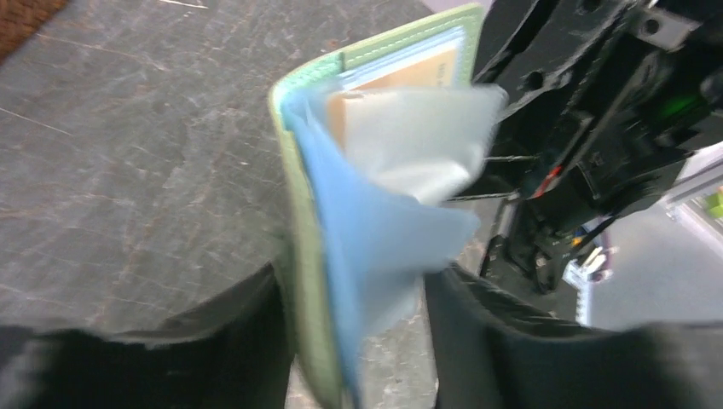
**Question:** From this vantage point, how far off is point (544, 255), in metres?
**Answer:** Point (544, 255) sits about 0.395 m away.

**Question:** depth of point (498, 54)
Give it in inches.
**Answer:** 6.2 in or so.

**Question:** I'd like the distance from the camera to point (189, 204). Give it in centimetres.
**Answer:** Roughly 25.6 cm.

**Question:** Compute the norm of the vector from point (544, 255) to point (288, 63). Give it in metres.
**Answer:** Roughly 0.336 m in a straight line.

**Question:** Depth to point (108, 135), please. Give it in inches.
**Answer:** About 10.0 in.

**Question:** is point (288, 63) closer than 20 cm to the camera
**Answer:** No.

